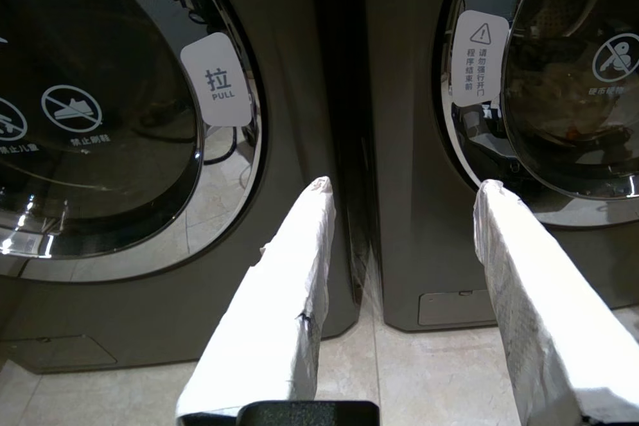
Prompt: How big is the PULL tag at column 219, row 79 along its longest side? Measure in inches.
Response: It's 3.7 inches long.

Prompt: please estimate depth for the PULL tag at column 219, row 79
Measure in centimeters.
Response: It's about 41.9 centimeters away.

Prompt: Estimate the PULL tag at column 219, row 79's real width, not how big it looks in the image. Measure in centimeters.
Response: It's about 5.3 centimeters across.

